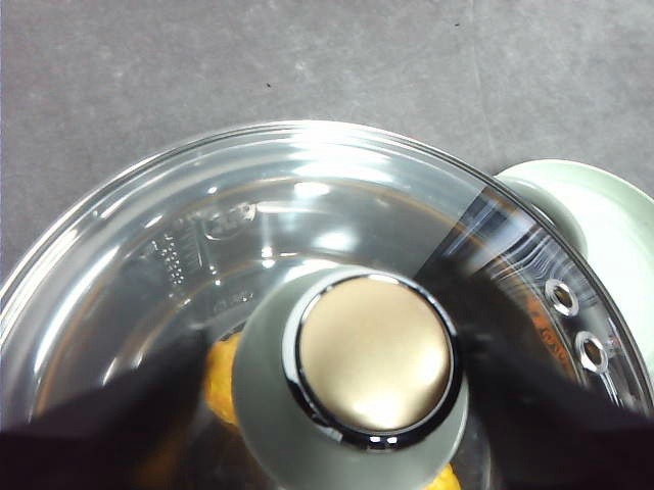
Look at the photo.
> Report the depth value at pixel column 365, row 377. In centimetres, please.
11.2
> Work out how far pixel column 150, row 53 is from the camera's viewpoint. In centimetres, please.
41.5
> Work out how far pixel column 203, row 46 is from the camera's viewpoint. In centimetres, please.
43.0
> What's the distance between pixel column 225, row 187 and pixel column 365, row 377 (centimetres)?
12.6
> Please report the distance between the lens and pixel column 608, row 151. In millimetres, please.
450
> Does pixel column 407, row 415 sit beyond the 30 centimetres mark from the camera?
no
